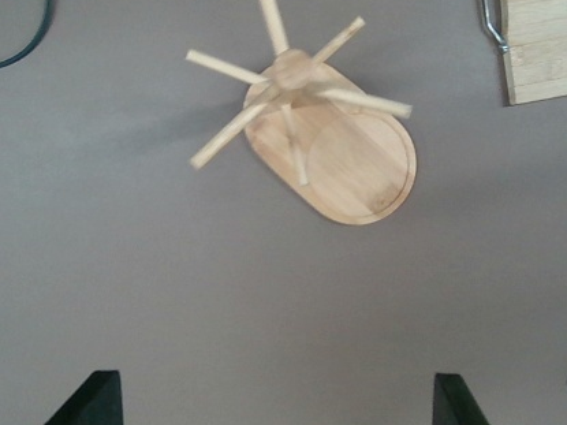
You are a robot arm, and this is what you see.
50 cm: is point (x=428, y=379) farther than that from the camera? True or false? true
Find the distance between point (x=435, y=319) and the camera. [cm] approximately 65.0 cm
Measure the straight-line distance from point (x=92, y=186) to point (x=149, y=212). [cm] approximately 7.0 cm
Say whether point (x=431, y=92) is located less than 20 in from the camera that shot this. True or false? false
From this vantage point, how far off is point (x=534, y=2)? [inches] approximately 23.0 in
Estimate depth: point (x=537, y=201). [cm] approximately 63.3 cm
